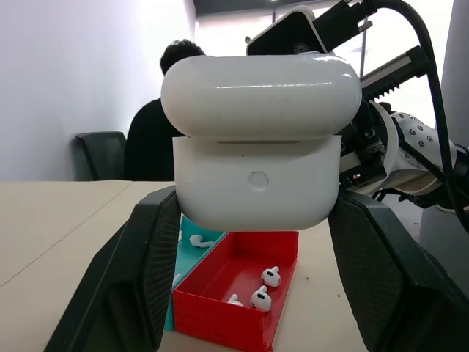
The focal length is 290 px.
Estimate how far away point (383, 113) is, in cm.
15.7
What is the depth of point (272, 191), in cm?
8.5
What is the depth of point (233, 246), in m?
0.37
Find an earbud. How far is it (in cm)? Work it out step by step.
Position in the image: (271, 278)
Endpoints: (261, 276), (280, 276)
Size in pixels = 280 - 261 = 19 px
Real size ≈ 2.0 cm
Distance = focal length * real size / size in pixels = 290 * 2.0 / 19 = 30.5 cm
